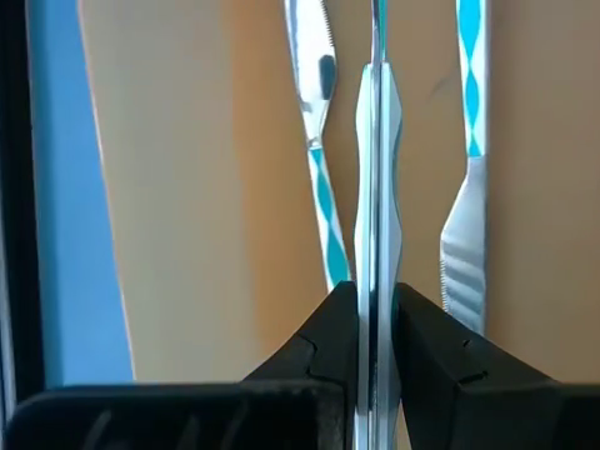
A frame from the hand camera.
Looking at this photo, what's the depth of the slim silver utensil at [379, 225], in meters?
I'd estimate 0.095 meters.
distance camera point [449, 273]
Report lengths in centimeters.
It's about 15.9 centimeters away.
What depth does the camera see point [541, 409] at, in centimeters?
Around 3.9 centimeters.
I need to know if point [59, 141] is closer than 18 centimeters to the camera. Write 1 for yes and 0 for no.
0
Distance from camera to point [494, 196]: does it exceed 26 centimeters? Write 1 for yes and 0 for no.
0
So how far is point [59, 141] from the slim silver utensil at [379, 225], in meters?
About 0.218 meters apart.
